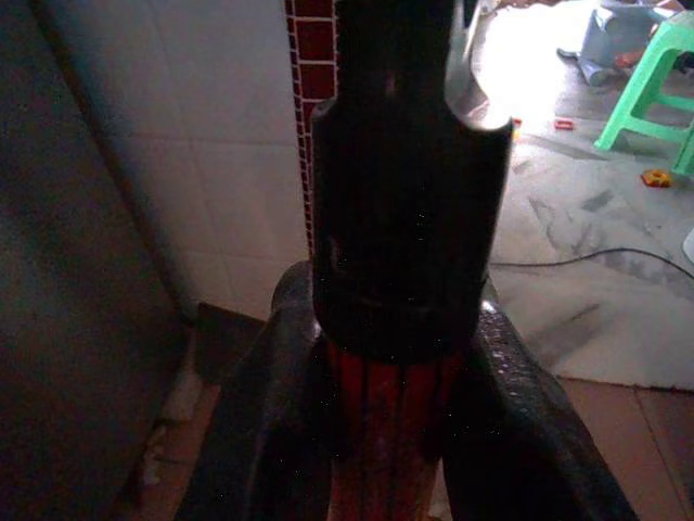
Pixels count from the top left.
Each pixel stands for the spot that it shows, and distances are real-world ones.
* **distance between pixel (585, 211) and pixel (411, 397):** 1448 mm
* **pixel (585, 211) distance from lens:** 1320 mm
* **pixel (219, 74) vs pixel (317, 385) nearer:** pixel (317, 385)
* **pixel (411, 397) camera distance:** 63 mm
* **depth of pixel (676, 479):** 776 mm
* **measured depth of pixel (317, 28):** 535 mm
